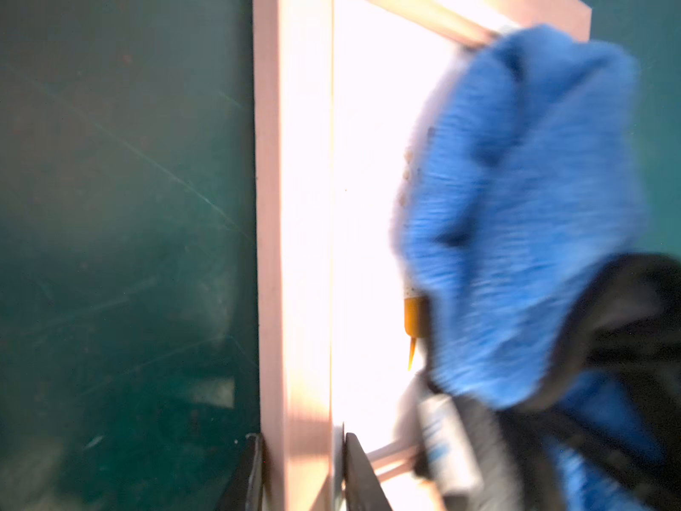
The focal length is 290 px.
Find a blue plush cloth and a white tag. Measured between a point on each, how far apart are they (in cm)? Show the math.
Blue plush cloth: at (526, 205), depth ≈ 8.0 cm
White tag: at (452, 460), depth ≈ 9.8 cm
Offset across the image ≈ 7.9 cm
Depth offset = 9.8 − 8.0 = 1.8 cm
Total distance = √(offset across the image² + depth offset²) = √(7.9² + 1.8²) = 8.1 cm
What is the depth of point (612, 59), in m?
0.081
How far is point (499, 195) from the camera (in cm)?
8.5
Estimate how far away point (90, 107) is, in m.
0.070
